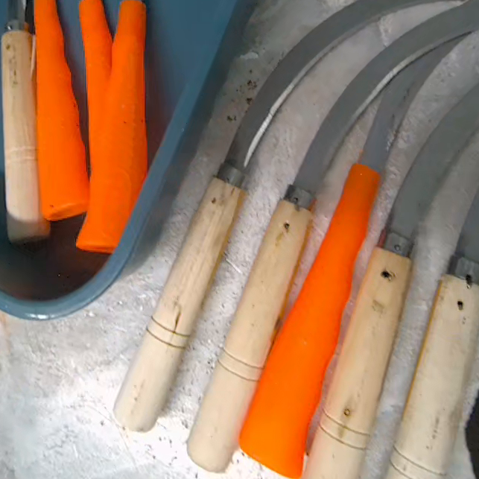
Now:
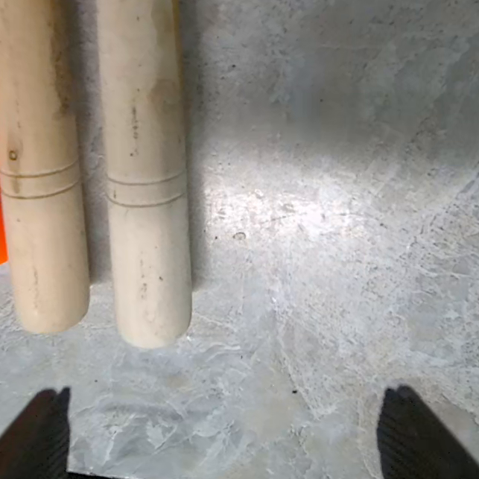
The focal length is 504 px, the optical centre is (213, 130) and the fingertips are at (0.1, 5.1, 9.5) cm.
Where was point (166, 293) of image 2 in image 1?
out of view
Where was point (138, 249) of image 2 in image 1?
out of view
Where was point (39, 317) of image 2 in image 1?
out of view
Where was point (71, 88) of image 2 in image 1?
[383, 383]
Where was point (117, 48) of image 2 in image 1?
[437, 378]
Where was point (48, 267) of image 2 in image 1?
out of view
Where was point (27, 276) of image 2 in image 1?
out of view
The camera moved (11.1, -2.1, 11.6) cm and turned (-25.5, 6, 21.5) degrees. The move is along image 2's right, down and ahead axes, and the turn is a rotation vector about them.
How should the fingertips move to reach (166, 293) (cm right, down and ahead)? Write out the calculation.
In image 1: out of view, so can't triangulate
Estimated depth ≈ 14.6 cm
Right of the camera ≈ -1.4 cm
Down from the camera ≈ 4.4 cm
From the fingertips = (right, down, depth) − fingertips = (-1.4, 4.4, 14.6) − (0.1, 5.1, 9.5) = (-1.5, -0.7, 5.1) cm
Between the fingers? no
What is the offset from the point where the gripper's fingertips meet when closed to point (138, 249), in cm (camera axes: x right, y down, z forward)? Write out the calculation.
In image 1: out of view, so can't triangulate
Estimated depth ≈ 14.2 cm
Right of the camera ≈ -2.1 cm
Down from the camera ≈ 3.2 cm
From the fingertips = (right, down, depth) − fingertips = (-2.1, 3.2, 14.2) − (0.1, 5.1, 9.5) = (-2.2, -1.9, 4.7) cm
Between the fingers? no
